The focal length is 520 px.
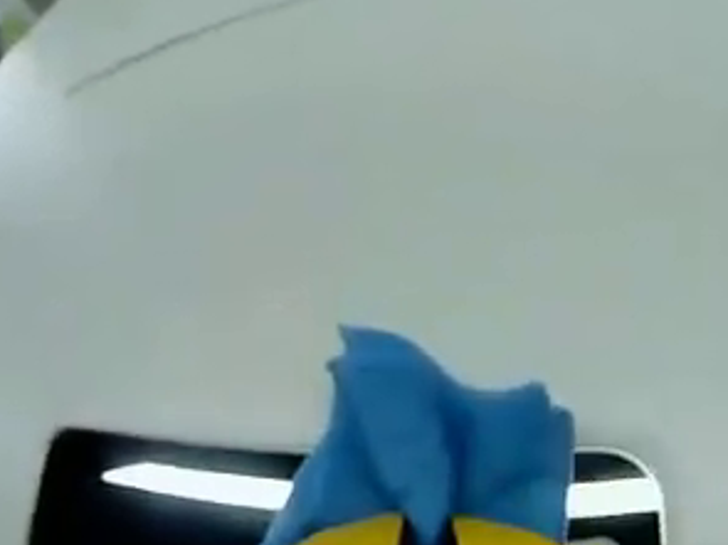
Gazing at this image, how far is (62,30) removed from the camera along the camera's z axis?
1.987ft

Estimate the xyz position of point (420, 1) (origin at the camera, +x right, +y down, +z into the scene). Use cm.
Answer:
(3.1, -16.1, 27.8)

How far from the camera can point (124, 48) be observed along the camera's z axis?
420mm

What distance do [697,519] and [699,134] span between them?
140 millimetres

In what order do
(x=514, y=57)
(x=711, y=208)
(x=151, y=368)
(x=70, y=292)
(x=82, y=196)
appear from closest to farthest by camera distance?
(x=711, y=208), (x=151, y=368), (x=514, y=57), (x=70, y=292), (x=82, y=196)

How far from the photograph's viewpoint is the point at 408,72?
0.240 meters

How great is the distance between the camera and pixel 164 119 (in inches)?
11.84

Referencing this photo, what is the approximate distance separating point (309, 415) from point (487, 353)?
0.059 metres

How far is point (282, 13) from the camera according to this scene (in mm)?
329

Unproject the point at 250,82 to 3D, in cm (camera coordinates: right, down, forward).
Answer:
(-6.7, -11.1, 28.6)

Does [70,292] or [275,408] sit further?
[70,292]

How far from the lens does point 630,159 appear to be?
17.1cm

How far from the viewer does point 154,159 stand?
0.915ft

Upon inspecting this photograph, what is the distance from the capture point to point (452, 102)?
0.217m

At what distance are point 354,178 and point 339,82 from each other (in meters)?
0.073

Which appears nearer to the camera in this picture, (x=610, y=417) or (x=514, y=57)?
(x=610, y=417)

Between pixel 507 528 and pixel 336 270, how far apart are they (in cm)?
11.3

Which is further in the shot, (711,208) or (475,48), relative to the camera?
(475,48)

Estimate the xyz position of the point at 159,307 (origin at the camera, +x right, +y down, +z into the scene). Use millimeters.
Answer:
(-88, 14, 211)

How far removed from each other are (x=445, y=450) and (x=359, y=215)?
108 mm

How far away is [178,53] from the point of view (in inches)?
14.03

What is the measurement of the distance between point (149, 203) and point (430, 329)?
17.2 cm

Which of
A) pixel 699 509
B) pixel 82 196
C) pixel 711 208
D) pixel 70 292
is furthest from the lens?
pixel 82 196
